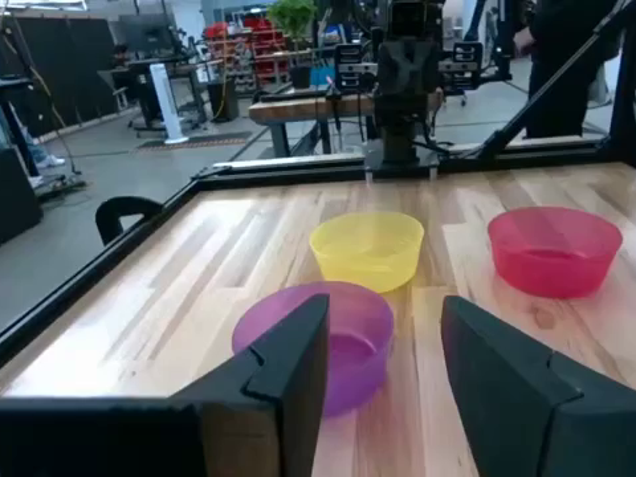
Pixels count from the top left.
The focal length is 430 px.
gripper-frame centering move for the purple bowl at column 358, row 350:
Left: 1 cm, down: 15 cm.
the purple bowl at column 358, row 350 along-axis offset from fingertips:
20 cm.
